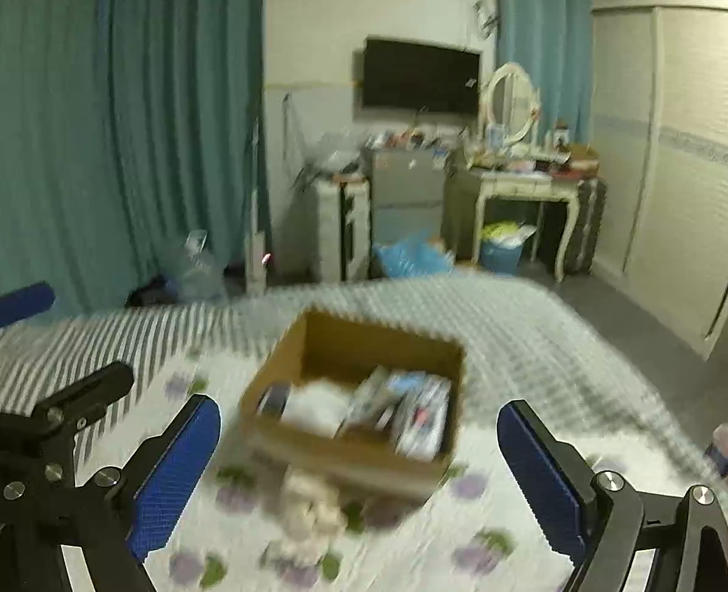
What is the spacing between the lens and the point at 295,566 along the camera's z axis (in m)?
0.292

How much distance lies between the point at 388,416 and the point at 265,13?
6.819 ft

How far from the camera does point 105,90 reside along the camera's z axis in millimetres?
1423

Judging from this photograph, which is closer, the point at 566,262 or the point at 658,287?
the point at 658,287

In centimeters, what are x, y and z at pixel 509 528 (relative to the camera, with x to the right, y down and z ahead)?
(15.4, 24.5, 31.9)

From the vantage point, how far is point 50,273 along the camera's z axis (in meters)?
1.082

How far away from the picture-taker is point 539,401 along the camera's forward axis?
1.592 feet

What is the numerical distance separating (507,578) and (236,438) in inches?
13.64

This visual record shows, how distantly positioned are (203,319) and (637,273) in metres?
2.429

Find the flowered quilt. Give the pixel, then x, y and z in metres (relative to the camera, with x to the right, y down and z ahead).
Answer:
(421,587), at (0.054, 0.267, 0.265)

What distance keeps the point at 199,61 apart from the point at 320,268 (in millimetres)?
1338

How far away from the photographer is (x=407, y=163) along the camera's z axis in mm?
1766

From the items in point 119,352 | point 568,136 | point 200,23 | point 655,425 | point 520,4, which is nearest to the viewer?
point 655,425

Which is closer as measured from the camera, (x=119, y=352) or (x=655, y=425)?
(x=655, y=425)

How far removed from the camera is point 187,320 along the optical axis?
0.617m

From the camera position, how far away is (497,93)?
194.6 centimetres

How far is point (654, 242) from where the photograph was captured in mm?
1759

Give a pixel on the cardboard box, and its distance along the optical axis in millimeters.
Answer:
[360,339], 482 millimeters

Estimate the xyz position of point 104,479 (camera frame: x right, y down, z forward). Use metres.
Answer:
(-0.062, 0.044, 0.066)
